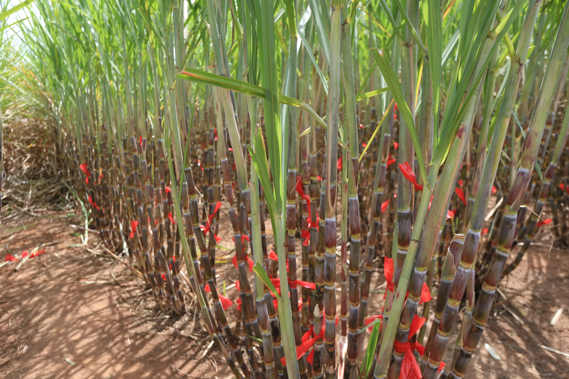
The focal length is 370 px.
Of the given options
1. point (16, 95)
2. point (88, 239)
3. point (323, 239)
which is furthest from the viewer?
point (16, 95)

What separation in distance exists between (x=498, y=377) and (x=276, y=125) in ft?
3.37

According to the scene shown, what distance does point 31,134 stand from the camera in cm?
260

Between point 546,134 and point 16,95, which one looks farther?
point 16,95

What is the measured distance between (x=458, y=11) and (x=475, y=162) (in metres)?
1.04

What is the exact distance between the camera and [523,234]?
4.05ft

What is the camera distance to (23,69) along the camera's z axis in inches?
89.4

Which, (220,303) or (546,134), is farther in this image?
(546,134)

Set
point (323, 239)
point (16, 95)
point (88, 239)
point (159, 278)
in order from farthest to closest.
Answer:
point (16, 95)
point (88, 239)
point (159, 278)
point (323, 239)

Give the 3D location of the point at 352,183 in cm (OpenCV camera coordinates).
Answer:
(9, -1, 47)

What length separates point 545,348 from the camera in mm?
1103

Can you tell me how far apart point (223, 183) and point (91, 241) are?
0.79 meters

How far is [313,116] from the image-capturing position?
0.44 m

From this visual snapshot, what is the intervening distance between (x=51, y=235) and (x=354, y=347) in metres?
1.73

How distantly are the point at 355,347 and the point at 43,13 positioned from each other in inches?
58.9

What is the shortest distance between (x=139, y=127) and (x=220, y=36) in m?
0.78

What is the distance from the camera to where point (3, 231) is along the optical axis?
184cm

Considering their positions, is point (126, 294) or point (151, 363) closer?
point (151, 363)

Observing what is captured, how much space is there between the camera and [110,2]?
37.4 inches

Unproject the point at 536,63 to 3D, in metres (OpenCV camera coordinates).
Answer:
(0.76, -0.38, 1.11)

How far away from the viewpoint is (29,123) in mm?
2604

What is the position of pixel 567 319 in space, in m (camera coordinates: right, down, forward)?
(0.95, 0.44, 1.23)

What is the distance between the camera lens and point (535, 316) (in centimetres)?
125
